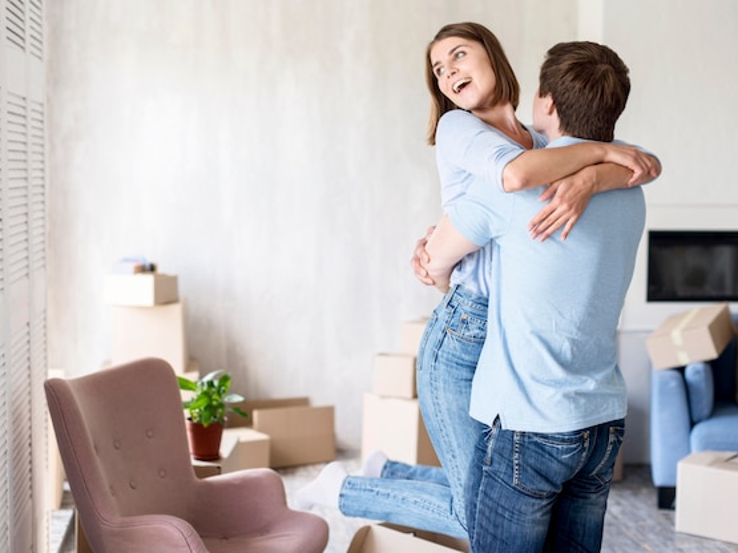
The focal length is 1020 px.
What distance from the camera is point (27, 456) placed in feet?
8.99

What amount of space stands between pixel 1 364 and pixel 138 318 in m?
2.27

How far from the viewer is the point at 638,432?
5.15 metres

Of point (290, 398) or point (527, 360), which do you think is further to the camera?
point (290, 398)

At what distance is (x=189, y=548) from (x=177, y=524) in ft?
0.24

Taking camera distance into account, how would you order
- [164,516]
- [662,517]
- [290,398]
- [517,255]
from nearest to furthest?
[517,255]
[164,516]
[662,517]
[290,398]

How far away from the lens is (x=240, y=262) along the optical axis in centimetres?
518

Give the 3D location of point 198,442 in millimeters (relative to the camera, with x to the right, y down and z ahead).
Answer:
(-578, 562, 3459)

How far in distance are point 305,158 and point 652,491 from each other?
2.34 meters

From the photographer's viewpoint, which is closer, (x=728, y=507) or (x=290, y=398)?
(x=728, y=507)

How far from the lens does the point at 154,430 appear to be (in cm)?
295

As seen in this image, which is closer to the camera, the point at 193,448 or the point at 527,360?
the point at 527,360

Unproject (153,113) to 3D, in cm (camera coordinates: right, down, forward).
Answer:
(-106, -80, 502)

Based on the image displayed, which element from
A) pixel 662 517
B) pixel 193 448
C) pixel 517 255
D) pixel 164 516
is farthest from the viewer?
pixel 662 517

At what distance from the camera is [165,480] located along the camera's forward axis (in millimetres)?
2931

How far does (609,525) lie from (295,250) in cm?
206

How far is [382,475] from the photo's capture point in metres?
2.64

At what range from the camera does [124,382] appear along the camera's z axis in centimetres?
291

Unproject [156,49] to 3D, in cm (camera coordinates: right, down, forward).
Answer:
(-104, -111, 499)

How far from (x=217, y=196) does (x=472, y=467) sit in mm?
3356

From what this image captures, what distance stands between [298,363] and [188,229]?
0.90 meters

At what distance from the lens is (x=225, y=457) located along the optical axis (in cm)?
354

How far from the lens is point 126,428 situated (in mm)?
2867
